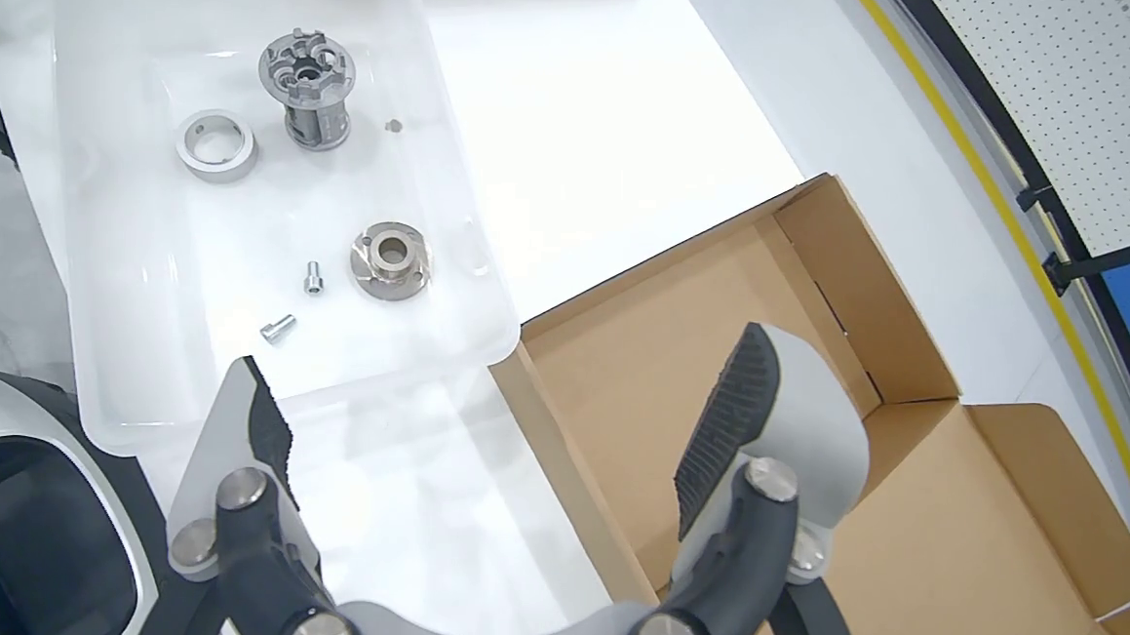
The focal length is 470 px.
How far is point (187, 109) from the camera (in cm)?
31.7
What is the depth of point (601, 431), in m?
0.321
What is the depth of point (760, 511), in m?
0.071
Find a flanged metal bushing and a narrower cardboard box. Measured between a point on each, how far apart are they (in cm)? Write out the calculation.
Flanged metal bushing: pixel (306, 71), depth ≈ 28.0 cm
Narrower cardboard box: pixel (982, 554), depth ≈ 28.1 cm
Difference in the image plane ≈ 52.9 cm
Depth difference = 28.1 - 28.0 = 0.1 cm
Total distance = √(difference in the image plane² + depth difference²) = √(52.9² + 0.1²) = 52.9 cm
